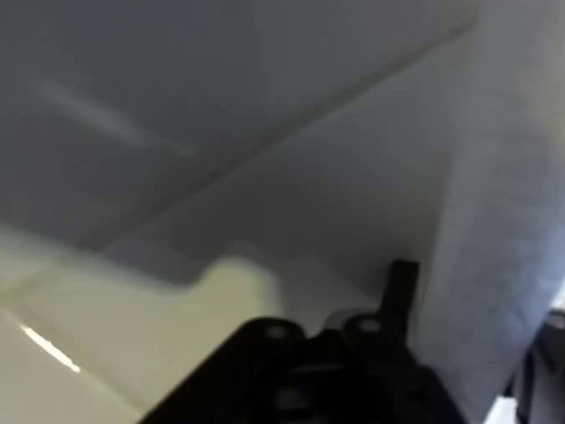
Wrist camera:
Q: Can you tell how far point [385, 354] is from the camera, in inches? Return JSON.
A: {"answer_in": 4.4}
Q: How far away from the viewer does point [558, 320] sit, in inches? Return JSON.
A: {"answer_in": 5.2}
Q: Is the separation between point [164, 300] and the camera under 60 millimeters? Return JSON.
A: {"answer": false}
